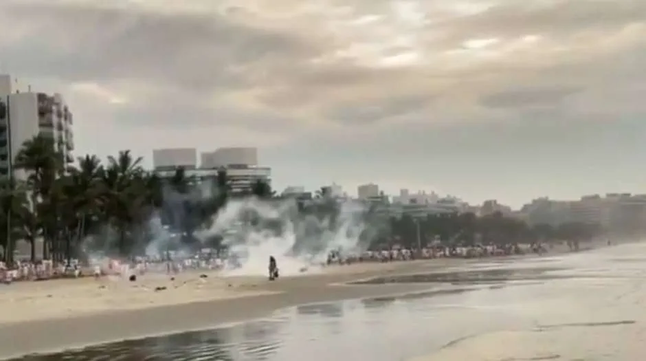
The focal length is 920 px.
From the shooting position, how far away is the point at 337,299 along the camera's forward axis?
36.2m

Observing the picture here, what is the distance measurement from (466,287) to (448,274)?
58.1 ft

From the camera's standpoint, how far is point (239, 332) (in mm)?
22641

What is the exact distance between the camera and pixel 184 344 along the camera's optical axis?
1995 centimetres

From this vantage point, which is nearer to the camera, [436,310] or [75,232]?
[436,310]

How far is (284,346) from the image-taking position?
1892cm

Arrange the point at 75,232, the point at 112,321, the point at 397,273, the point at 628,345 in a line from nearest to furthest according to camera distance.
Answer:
the point at 628,345 < the point at 112,321 < the point at 397,273 < the point at 75,232

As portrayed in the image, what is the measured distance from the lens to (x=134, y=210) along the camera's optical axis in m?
73.9

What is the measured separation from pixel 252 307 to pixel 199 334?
9086 mm

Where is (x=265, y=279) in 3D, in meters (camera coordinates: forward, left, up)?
(52.41, 3.26, -5.62)

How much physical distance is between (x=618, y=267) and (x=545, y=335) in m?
40.9

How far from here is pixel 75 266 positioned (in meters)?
60.2

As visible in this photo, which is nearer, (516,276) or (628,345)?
(628,345)

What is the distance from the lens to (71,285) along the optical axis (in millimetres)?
44312

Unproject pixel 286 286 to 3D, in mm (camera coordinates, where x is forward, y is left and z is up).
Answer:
(45531, 1813, -5218)

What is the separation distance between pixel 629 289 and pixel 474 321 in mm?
11725

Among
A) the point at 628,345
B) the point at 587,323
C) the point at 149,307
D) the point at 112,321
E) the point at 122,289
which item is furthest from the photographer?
the point at 122,289

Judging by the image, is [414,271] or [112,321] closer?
[112,321]

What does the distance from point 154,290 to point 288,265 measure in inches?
1393

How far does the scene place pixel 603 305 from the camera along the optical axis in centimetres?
2631

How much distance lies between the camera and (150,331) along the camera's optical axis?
2366cm

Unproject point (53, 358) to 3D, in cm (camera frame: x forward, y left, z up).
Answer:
(1800, 526, -347)

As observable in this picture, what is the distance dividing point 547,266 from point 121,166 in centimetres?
3462
